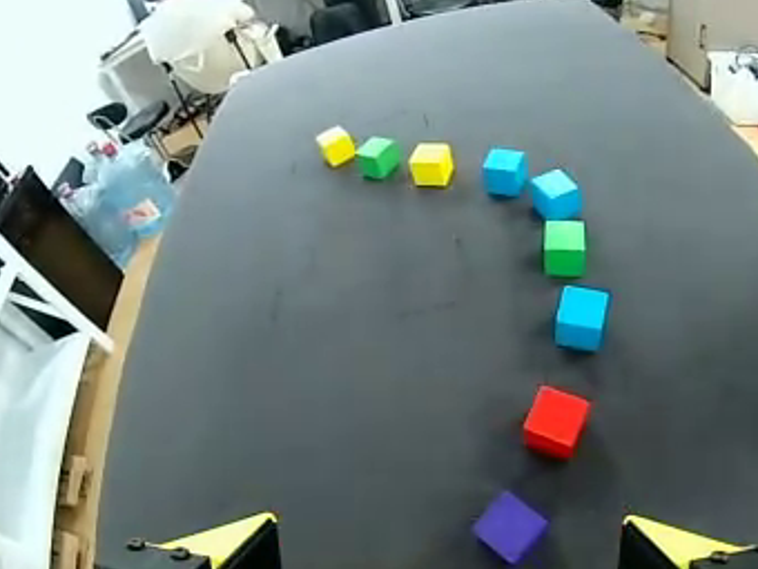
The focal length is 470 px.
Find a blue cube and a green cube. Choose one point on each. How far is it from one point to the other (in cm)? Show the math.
Blue cube: at (582, 313), depth ≈ 29.6 cm
Green cube: at (562, 235), depth ≈ 33.1 cm
Difference across the image ≈ 6.1 cm
Depth difference = 33.1 - 29.6 = 3.5 cm
Distance = sqrt(difference across the image^2 + depth difference^2) = sqrt(6.1^2 + 3.5^2) = 7.0 cm
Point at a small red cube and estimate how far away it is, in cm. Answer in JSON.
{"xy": [556, 418], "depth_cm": 26.3}
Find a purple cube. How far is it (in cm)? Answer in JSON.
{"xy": [511, 525], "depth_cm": 23.6}
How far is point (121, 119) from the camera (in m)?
1.630
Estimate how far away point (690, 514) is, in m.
0.244
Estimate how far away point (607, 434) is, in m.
0.282
